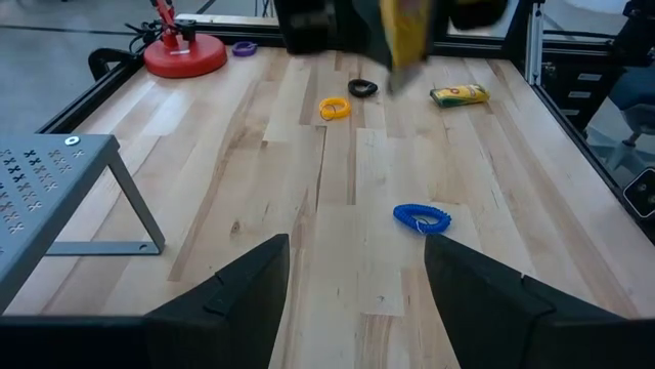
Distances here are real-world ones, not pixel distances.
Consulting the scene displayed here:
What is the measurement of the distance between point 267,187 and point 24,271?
0.247 metres

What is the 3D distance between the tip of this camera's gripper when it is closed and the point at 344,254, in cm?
22.4

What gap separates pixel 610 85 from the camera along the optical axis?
69.3 cm

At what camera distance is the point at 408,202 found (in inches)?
15.07

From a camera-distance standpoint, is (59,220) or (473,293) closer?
(473,293)

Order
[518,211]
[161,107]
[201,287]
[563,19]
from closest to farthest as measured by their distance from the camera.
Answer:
[201,287]
[518,211]
[161,107]
[563,19]

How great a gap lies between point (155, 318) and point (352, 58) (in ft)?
2.236

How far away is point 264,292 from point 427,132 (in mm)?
450

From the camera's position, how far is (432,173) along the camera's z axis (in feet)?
1.377

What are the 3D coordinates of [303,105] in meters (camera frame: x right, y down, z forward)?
(-0.043, -0.132, 0.530)

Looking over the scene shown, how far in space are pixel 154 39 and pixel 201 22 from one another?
0.127 meters

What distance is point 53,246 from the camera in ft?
1.056

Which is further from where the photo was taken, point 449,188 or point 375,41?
point 449,188

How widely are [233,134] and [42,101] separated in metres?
2.389

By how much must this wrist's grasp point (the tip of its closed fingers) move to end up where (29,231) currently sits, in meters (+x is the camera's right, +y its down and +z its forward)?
(-0.169, 0.004, 0.064)

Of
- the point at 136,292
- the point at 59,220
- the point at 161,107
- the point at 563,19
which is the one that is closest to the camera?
the point at 59,220

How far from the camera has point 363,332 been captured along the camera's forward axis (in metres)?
0.273

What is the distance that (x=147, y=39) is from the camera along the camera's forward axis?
0.650 metres

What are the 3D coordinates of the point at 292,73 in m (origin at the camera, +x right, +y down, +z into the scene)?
(-0.070, -0.210, 0.609)

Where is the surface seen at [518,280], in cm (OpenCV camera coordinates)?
(4.2, 2.0, 7.3)

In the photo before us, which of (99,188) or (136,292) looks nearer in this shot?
(136,292)

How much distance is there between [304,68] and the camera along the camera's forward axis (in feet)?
2.048

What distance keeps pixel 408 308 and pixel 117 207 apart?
325 mm

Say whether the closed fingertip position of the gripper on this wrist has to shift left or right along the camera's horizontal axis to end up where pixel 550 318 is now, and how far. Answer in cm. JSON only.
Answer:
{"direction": "right", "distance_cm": 2.9}

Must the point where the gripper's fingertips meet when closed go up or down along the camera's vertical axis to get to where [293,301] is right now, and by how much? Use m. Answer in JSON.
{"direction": "down", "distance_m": 0.081}

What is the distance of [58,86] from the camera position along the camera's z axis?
222.3cm

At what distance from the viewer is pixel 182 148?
0.444 m
